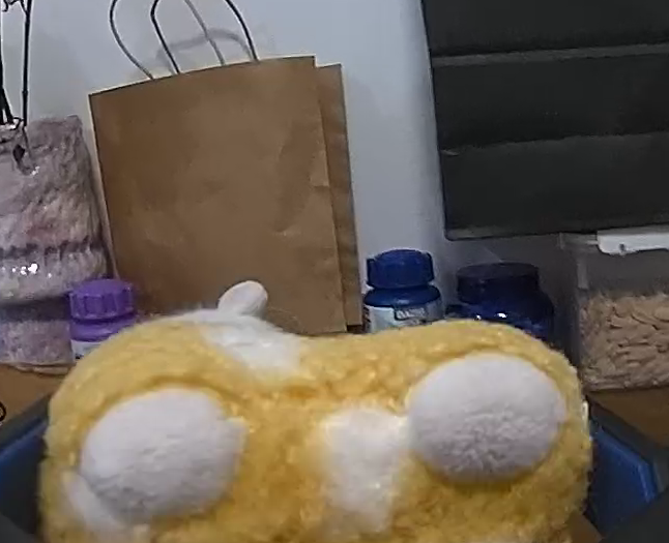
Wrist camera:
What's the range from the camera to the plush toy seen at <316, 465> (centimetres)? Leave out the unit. 9.4
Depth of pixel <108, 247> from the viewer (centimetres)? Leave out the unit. 65.6
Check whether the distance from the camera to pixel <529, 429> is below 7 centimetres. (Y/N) N.
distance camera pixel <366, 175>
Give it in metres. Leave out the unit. 0.643
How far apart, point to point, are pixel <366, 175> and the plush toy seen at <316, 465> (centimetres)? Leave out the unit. 56.0
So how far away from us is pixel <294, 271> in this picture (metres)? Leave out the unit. 0.589
